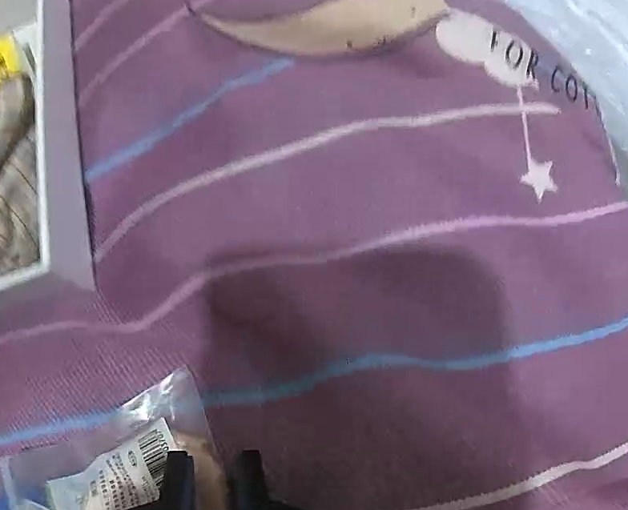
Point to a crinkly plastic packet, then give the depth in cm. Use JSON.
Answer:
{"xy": [111, 482], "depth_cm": 11.7}

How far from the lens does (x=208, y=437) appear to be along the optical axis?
0.422ft

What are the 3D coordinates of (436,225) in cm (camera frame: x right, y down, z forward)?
(4.0, -1.0, 15.7)

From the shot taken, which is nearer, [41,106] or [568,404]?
[568,404]

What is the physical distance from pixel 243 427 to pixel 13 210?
13.1 centimetres

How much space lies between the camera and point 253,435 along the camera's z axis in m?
0.13

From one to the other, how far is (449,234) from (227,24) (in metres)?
0.12

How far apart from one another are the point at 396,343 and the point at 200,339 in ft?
0.20

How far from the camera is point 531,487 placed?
111 mm

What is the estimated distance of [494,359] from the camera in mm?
141

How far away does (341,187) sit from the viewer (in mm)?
164

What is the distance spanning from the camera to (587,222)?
0.566 feet

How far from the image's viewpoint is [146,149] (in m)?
0.20

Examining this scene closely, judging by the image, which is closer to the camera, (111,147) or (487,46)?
(487,46)

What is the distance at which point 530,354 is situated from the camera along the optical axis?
14.4 centimetres

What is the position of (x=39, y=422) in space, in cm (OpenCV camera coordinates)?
(-9.1, 5.5, 14.0)

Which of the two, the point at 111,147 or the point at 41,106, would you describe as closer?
the point at 41,106

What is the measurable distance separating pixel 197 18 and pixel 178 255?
0.11m
